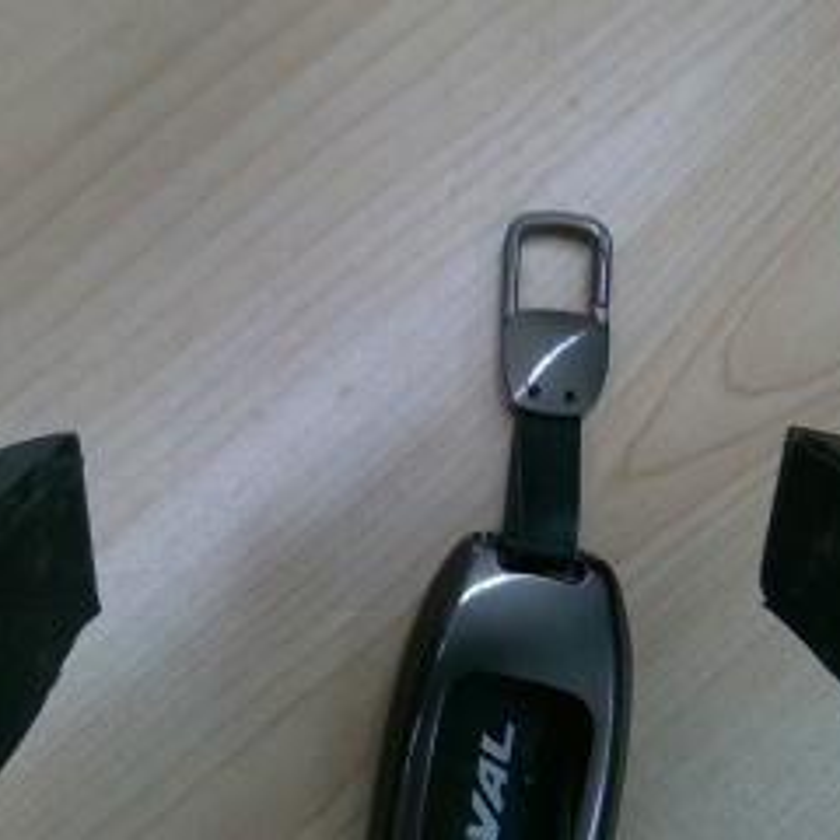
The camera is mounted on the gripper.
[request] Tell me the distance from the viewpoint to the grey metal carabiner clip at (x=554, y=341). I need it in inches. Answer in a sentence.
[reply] The photo places the grey metal carabiner clip at (x=554, y=341) at a depth of 5.8 in.
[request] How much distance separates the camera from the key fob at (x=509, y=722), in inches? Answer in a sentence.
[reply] The z-distance from the camera to the key fob at (x=509, y=722) is 5.3 in.
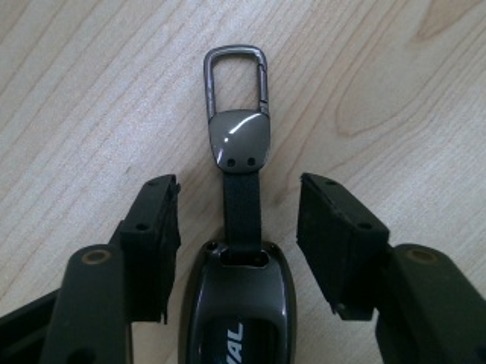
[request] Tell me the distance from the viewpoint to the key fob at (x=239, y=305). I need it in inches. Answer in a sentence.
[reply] The photo places the key fob at (x=239, y=305) at a depth of 4.4 in.
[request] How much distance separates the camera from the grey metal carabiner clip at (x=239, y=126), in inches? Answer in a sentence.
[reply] The z-distance from the camera to the grey metal carabiner clip at (x=239, y=126) is 4.3 in.
